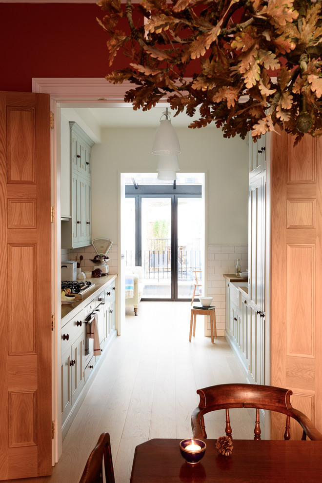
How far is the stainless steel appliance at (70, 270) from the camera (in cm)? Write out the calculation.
Edges: (69, 260), (69, 281)
Physical span ≈ 25.7 cm
Span in the image = 281 - 260 = 21 px
Focal length ≈ 380 px
Depth = focal length · physical span / span in the image = 380 · 25.7 / 21 = 465.0 cm
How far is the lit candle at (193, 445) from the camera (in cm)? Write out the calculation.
Edges: (190, 441), (200, 450)
Physical span ≈ 4.4 cm
Span in the image = √((200 - 190)² + (450 - 441)²) = 13 px
Depth = focal length · physical span / span in the image = 380 · 4.4 / 13 = 128.6 cm
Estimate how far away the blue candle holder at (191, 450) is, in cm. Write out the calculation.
Edges: (179, 448), (206, 448)
Physical span ≈ 8.6 cm
Span in the image = 206 - 179 = 27 px
Depth = focal length · physical span / span in the image = 380 · 8.6 / 27 = 121.0 cm
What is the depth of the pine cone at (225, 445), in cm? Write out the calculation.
Edges: (225, 435), (225, 456)
Physical span ≈ 7.1 cm
Span in the image = 456 - 435 = 21 px
Depth = focal length · physical span / span in the image = 380 · 7.1 / 21 = 128.5 cm
